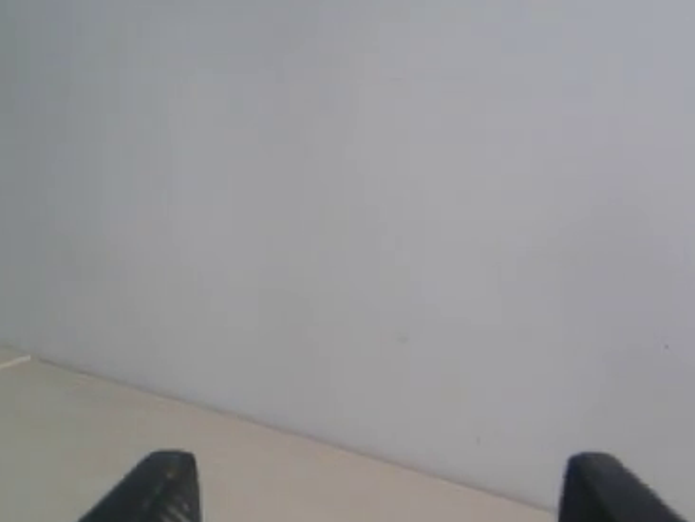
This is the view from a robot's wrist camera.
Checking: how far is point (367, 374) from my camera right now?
872 millimetres.
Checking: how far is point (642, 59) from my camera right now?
675 millimetres.
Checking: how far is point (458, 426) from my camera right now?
832 millimetres.
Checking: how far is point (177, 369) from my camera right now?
999 millimetres.
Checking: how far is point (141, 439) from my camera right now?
920 millimetres.
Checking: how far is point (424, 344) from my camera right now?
831 millimetres.
